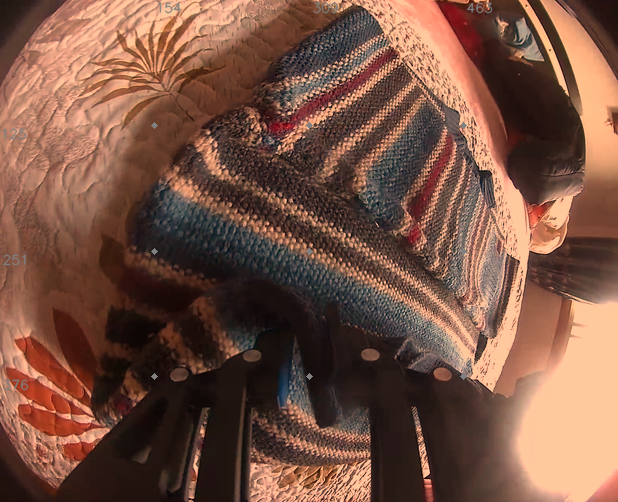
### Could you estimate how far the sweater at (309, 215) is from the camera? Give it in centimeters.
13.1

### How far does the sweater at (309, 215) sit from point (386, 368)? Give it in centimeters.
8.9

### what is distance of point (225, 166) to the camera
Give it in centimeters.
10.3

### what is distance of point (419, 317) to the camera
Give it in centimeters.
19.5

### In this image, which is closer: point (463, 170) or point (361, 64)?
point (361, 64)

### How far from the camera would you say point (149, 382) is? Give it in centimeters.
7.5

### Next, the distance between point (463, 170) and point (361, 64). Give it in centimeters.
15.4

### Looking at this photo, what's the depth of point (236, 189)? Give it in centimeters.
10.8

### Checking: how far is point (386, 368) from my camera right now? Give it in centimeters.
7.1

